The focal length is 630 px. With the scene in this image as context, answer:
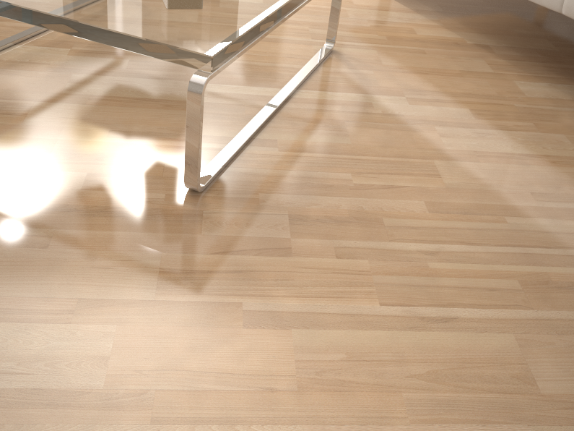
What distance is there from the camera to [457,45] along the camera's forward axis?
1.81m

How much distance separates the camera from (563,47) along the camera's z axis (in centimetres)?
190

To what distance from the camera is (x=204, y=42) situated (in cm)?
100

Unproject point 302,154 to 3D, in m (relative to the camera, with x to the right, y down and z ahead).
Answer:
(0.03, -0.12, 1.23)

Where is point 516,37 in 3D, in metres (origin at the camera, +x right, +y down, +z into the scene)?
(0.72, -0.56, 1.93)

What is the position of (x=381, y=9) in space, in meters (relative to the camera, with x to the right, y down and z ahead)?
(0.31, -0.68, 2.01)

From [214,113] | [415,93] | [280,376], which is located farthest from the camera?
[415,93]

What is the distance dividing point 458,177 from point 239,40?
0.50 m

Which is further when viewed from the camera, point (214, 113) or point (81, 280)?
point (214, 113)

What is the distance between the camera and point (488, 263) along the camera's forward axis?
3.38 feet

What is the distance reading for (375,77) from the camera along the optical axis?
1.56m

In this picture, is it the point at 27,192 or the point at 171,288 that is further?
the point at 27,192

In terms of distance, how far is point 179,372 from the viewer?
803 mm

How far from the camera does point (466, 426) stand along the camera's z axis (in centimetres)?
79

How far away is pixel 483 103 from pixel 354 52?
38cm

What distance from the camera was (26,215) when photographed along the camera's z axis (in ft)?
3.28

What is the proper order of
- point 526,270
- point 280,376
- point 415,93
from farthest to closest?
point 415,93 > point 526,270 > point 280,376

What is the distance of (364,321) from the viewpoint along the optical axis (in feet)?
2.96

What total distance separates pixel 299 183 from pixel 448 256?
0.96 ft

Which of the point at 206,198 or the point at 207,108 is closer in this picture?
the point at 206,198

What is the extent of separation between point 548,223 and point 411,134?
1.12ft

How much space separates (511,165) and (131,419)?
0.89 meters

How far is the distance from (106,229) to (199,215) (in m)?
0.15
